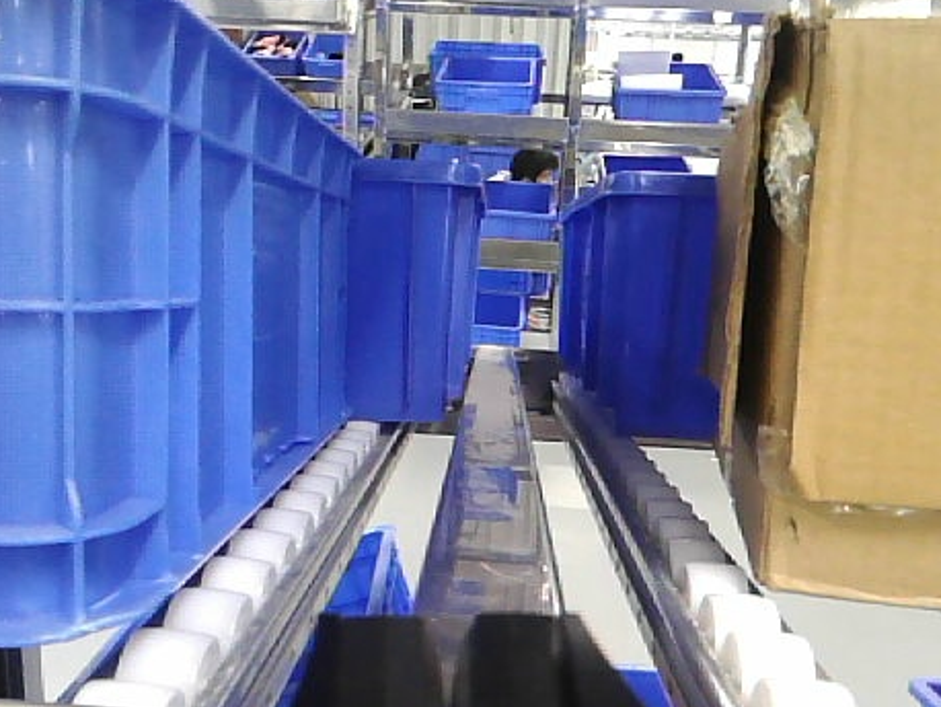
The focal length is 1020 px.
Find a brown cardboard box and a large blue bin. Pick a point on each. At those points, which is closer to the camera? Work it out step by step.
Brown cardboard box: pixel (907, 362), depth ≈ 34.4 cm
Large blue bin: pixel (637, 239), depth ≈ 67.0 cm
Depths: 34.4 < 67.0
Closer to the camera: brown cardboard box
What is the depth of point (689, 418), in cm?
68.2
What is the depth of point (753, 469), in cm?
40.0
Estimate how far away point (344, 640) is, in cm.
10.5
